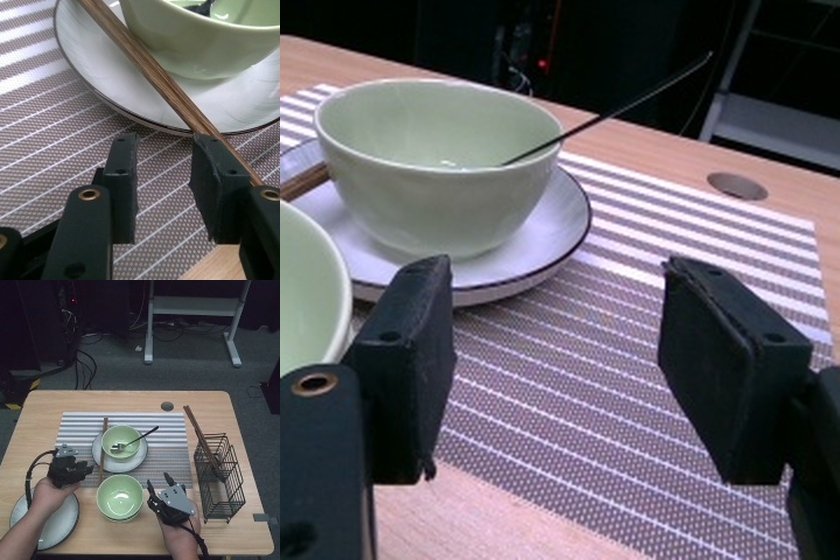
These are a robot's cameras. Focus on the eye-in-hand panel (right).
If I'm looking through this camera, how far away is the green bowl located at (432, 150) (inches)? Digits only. 11.8
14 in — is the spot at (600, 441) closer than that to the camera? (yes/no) Yes
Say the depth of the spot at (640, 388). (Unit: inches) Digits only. 9.0
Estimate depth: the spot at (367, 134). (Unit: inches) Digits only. 10.7
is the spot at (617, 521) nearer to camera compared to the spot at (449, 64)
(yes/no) Yes
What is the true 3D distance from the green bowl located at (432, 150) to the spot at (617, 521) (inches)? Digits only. 8.9
